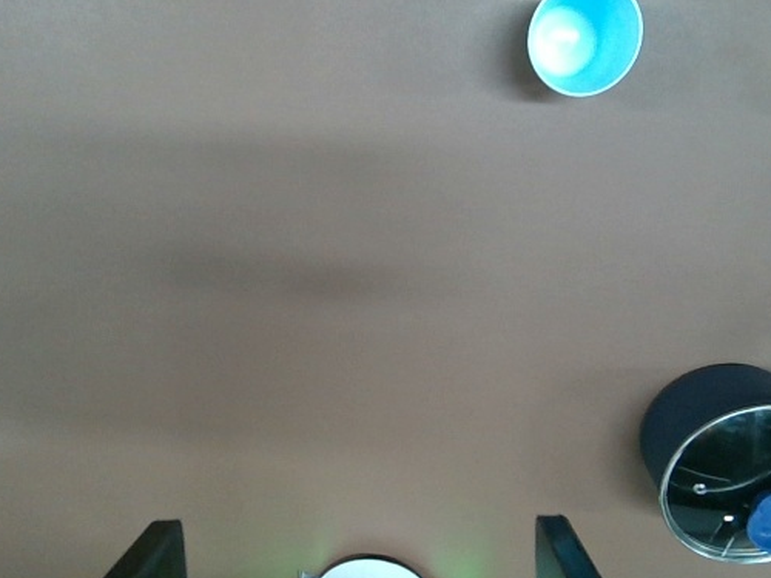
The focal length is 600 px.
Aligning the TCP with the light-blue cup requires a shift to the right.
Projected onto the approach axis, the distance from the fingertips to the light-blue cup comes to 31.9 cm.
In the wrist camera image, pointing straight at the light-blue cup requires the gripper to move up.
